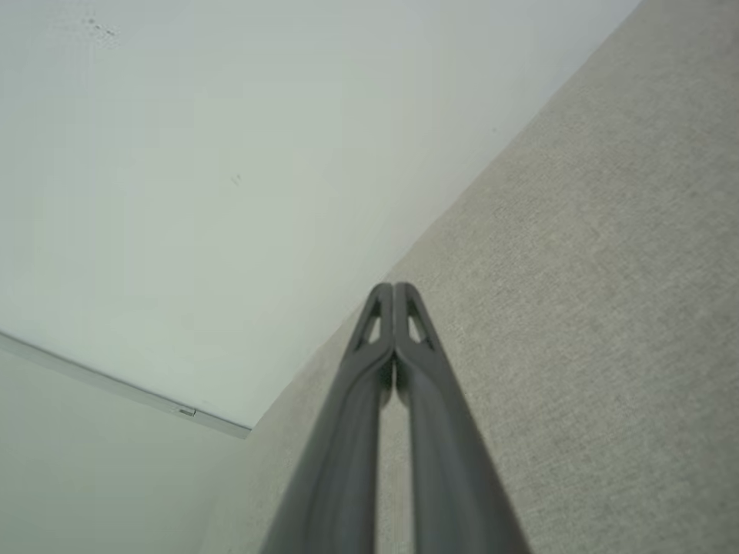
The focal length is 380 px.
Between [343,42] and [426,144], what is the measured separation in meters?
0.180

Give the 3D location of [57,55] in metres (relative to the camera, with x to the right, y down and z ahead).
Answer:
(-0.445, -0.317, 0.536)

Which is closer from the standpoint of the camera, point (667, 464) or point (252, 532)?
point (667, 464)

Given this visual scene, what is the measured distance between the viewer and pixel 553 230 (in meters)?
0.253

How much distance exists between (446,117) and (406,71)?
0.085 m

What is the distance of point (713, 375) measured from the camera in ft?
0.454

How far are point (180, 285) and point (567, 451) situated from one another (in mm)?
759

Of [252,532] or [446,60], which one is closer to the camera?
[252,532]

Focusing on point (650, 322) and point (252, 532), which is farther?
point (252, 532)

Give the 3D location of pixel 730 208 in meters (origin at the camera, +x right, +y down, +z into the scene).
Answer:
(0.167, -0.032, 0.161)

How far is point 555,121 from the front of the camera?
1.104 feet

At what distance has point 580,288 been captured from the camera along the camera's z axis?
0.209 m

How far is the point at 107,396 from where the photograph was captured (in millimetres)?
936

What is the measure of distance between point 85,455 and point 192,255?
0.525m

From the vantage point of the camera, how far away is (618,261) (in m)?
0.197

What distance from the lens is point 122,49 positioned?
53.0 cm

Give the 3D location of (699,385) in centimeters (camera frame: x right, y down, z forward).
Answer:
(13.1, 4.4, 14.1)

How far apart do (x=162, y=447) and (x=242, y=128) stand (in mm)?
796

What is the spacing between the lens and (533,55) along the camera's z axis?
1.633 ft

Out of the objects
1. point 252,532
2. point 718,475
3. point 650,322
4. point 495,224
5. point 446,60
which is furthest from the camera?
point 446,60

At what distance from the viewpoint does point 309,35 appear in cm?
50.6

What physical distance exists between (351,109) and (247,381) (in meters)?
0.672

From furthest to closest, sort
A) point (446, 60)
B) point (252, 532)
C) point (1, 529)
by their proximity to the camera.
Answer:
point (1, 529) > point (446, 60) > point (252, 532)
